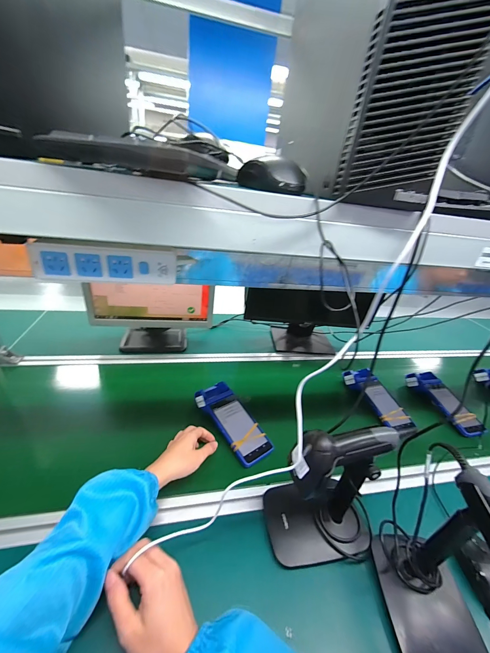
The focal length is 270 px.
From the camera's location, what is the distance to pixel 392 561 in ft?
1.397

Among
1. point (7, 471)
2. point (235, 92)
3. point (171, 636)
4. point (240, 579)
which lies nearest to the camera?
point (171, 636)

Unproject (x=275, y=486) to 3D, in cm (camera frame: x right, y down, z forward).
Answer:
(5.7, 30.3, 50.8)

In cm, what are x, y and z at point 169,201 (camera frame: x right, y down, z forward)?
(-7.2, -11.8, 25.5)

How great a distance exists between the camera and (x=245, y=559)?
0.424 meters

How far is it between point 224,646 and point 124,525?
178mm

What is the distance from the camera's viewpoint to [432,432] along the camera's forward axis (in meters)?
0.800

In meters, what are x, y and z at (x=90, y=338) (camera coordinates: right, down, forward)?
(-0.589, 0.044, 1.021)

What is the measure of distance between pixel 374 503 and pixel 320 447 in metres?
0.312

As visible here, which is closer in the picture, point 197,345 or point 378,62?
point 378,62

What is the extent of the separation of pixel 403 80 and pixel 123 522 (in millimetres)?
584

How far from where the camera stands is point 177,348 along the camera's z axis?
87.3cm

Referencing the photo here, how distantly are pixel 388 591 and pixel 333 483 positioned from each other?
17.1 centimetres

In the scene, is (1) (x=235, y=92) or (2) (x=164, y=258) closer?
(2) (x=164, y=258)

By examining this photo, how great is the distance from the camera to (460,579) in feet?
1.398

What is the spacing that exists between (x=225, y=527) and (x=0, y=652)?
283 mm

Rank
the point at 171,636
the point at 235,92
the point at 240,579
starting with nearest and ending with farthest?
the point at 171,636 → the point at 240,579 → the point at 235,92

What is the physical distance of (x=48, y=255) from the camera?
1.226 feet

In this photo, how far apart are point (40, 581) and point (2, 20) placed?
1.761 ft

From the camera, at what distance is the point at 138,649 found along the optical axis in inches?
11.62

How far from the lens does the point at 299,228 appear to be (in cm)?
28.3

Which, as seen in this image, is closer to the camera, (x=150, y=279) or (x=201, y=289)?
(x=150, y=279)

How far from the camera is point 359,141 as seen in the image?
25.5 cm
